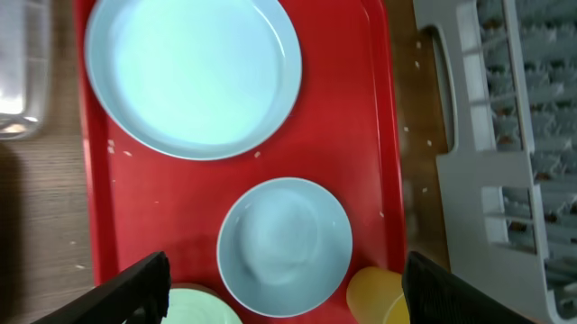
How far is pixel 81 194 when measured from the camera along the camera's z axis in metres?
0.255

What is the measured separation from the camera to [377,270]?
0.296 m

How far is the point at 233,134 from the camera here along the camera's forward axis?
0.282 meters

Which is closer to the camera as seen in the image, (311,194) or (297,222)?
(311,194)

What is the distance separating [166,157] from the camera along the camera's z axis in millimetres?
270

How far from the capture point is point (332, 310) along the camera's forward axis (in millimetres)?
305

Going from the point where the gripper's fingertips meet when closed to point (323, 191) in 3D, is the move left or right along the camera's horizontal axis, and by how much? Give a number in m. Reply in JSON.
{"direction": "right", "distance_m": 0.031}

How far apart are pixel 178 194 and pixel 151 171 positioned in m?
0.033

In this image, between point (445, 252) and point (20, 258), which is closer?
point (20, 258)

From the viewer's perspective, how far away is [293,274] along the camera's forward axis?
0.291m

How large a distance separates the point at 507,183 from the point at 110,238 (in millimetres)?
364

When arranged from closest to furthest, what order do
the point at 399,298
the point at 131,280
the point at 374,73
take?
the point at 131,280, the point at 399,298, the point at 374,73

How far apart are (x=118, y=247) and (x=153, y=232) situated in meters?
0.031

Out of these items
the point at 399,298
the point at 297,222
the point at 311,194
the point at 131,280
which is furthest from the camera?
the point at 297,222

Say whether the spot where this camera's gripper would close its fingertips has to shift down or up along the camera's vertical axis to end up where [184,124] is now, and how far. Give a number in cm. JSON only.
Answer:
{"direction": "up", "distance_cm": 7.0}

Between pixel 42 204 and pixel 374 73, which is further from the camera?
pixel 374 73

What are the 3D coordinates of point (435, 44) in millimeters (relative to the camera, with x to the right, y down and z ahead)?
(175, -143, 348)

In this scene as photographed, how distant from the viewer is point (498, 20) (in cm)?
26.4

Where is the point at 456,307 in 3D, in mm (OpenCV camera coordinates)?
(38, 33, 66)

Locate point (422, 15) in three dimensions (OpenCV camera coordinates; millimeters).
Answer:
(154, -171, 336)

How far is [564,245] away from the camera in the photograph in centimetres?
35.9

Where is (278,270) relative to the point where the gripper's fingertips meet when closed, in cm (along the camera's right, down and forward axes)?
(-1.0, 7.3, 19.5)

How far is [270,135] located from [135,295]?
0.209 m

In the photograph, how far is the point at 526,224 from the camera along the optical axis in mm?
268

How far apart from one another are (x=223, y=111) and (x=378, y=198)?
19.0cm

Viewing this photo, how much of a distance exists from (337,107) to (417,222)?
6.44 inches

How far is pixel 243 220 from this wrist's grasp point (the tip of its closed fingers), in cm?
19.2
